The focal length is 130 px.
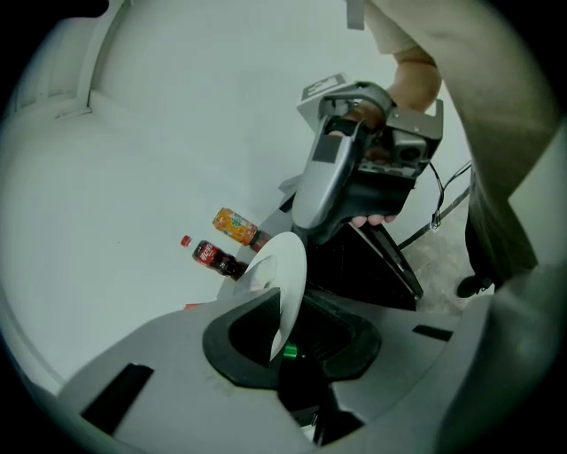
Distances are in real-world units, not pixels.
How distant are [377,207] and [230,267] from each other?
340 millimetres

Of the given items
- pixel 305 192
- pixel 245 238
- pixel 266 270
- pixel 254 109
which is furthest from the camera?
pixel 254 109

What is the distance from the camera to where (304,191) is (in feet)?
0.320

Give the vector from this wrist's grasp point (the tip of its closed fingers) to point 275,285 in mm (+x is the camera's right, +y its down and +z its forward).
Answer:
(-18, 4, 13)

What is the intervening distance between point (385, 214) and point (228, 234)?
325 mm

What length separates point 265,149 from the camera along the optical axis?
52.4 centimetres

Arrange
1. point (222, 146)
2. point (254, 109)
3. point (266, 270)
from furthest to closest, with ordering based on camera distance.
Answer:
1. point (222, 146)
2. point (254, 109)
3. point (266, 270)

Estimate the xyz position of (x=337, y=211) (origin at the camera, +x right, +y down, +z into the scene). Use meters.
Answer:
(0.044, -0.012, 0.108)

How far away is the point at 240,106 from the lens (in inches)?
16.64

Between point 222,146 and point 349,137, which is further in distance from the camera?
point 222,146

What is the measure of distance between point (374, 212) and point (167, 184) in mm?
727

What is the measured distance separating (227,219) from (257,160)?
1.182 feet

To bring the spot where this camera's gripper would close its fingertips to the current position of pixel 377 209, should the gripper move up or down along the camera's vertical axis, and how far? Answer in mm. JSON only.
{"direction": "up", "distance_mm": 68}

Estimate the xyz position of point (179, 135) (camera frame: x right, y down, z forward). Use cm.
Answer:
(-50.7, -43.2, 46.9)

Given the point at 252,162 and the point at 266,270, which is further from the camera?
the point at 252,162

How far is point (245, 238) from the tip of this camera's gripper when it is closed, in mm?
249

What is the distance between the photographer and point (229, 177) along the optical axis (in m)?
0.597

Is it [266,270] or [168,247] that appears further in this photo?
[168,247]

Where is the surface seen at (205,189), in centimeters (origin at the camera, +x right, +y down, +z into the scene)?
(-37.1, -16.9, 56.3)

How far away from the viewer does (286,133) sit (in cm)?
48.4

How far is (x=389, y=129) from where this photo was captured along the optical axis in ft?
0.266

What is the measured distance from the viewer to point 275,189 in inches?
24.51

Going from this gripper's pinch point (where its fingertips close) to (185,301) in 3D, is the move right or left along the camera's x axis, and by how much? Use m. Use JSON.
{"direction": "left", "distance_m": 0.333}

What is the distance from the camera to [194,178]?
1.792 ft

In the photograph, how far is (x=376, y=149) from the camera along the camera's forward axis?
0.356ft

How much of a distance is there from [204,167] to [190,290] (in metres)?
0.545

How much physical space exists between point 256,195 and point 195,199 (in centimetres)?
28.5
